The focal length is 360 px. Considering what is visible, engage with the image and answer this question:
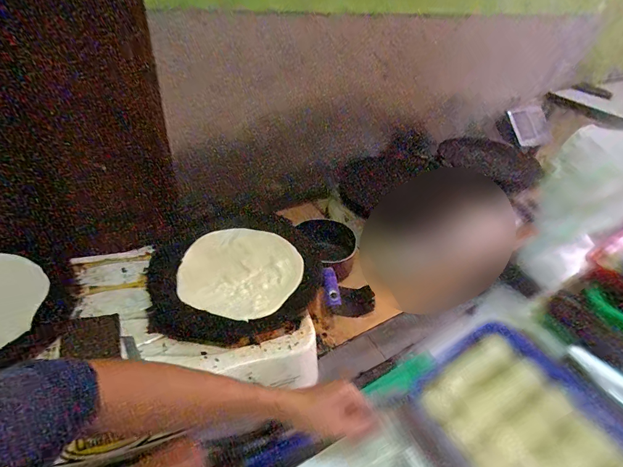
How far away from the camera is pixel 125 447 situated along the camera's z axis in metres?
0.403

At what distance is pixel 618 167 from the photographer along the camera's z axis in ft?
4.442

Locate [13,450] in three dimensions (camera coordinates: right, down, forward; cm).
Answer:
(-28.7, 20.9, 34.6)

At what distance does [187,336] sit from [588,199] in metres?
1.583

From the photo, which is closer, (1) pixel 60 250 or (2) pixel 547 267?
(1) pixel 60 250

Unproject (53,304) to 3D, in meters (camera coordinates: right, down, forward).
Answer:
(-0.456, 0.125, 0.636)

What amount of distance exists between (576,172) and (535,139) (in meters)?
0.221

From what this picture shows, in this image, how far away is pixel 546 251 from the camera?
59.27 inches

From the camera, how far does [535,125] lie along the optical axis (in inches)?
53.94

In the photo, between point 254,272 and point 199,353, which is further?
point 254,272

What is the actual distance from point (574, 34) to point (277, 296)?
1.475 meters

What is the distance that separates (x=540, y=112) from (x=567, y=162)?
25.2 centimetres

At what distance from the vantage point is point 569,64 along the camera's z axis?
1.416 m

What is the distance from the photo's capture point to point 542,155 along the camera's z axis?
57.21 inches

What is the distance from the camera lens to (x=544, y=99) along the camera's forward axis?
1364 mm

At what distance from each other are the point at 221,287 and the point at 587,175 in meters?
1.496

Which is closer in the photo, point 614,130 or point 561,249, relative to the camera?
point 614,130

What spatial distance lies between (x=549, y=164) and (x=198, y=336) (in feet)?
4.960

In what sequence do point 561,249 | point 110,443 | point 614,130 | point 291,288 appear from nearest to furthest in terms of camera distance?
1. point 110,443
2. point 291,288
3. point 614,130
4. point 561,249

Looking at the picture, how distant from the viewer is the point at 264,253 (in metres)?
0.761

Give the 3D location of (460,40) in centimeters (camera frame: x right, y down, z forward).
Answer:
(46.2, -59.9, 111.3)

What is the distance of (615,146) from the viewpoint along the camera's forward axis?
1.336 meters

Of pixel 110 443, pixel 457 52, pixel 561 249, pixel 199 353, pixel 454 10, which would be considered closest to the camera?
pixel 110 443
